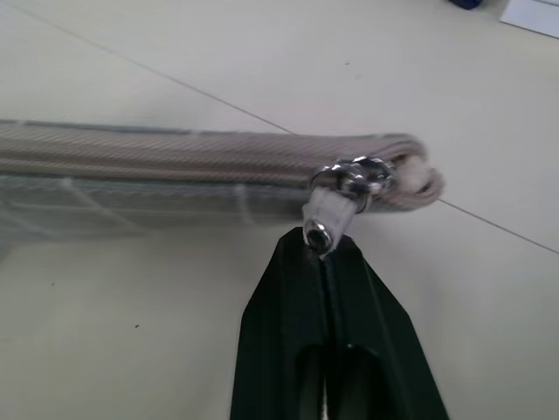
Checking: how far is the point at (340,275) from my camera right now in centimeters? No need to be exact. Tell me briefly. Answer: The estimated depth of the point at (340,275) from the camera is 7cm.
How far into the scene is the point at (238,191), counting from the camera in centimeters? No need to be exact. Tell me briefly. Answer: The camera sees the point at (238,191) at a depth of 9cm.
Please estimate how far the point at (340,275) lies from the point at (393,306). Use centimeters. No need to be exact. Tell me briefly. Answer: distance from the point at (340,275) to the point at (393,306) is roughly 1cm
